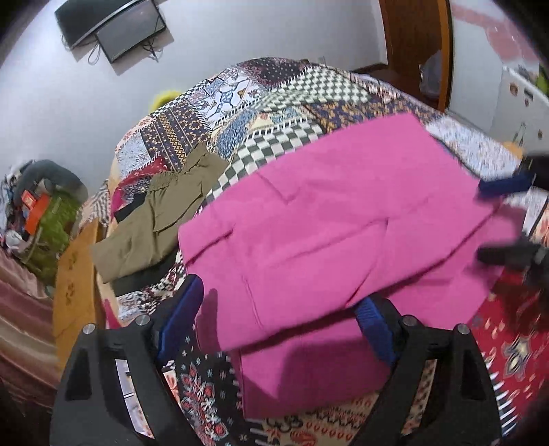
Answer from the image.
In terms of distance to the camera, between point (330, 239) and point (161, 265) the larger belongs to point (161, 265).
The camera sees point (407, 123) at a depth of 21cm.
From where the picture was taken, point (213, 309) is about 12cm away.
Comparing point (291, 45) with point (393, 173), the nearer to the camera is point (393, 173).
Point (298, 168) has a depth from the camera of 18cm.
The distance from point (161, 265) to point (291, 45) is 169cm.
